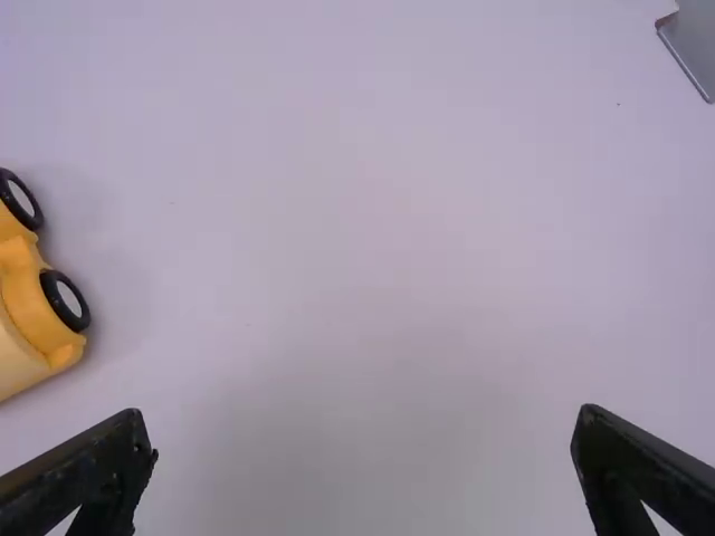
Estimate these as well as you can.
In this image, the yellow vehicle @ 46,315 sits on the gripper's left.
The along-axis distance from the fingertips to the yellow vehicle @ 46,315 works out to 6 cm.
